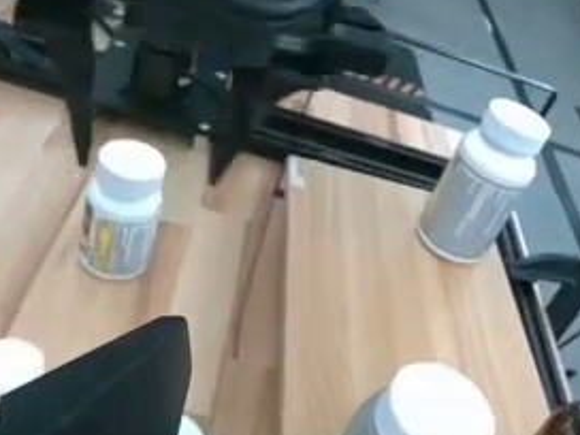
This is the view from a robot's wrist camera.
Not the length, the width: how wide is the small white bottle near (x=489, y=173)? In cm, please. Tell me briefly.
About 5.7 centimetres across.
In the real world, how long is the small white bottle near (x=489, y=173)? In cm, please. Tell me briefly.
Around 14.1 centimetres, longest side.
